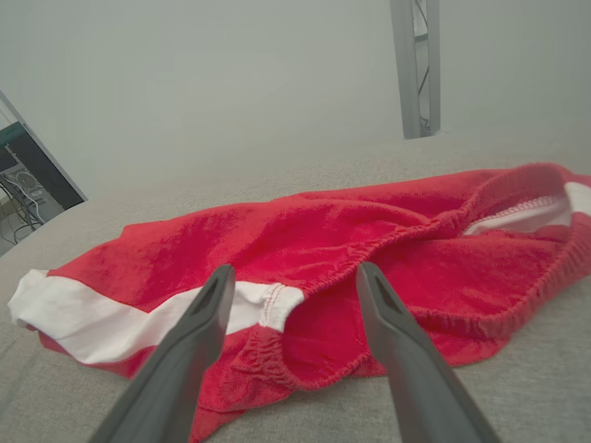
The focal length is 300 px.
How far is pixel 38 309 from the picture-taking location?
0.552ft

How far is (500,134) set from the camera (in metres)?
0.309

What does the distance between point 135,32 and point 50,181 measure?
87.5cm

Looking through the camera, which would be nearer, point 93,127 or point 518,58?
point 518,58

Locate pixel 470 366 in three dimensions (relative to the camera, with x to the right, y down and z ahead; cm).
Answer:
(7.9, 6.5, 13.1)

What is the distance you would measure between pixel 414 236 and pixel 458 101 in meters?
0.517

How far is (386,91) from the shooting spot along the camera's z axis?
582 mm

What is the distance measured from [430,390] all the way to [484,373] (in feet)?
0.296

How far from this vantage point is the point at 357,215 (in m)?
0.185

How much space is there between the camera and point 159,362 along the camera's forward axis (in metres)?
0.067

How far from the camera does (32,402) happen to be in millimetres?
212

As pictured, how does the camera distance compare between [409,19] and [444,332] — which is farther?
[409,19]

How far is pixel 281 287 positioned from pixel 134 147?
2.686 ft

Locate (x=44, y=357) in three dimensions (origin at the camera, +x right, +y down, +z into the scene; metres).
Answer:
(-0.220, 0.119, 0.248)

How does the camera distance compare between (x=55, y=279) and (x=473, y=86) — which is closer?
(x=55, y=279)

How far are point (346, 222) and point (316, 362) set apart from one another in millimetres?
83

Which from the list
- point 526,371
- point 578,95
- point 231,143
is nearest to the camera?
point 526,371

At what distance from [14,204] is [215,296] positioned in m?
1.574

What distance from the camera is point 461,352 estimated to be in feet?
0.439

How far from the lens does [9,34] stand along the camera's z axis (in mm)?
657

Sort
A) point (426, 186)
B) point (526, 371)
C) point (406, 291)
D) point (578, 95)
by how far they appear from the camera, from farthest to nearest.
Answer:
point (578, 95) → point (426, 186) → point (406, 291) → point (526, 371)

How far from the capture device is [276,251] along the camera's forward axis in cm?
19.2

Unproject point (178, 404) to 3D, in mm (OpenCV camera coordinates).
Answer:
(-25, 39, 61)
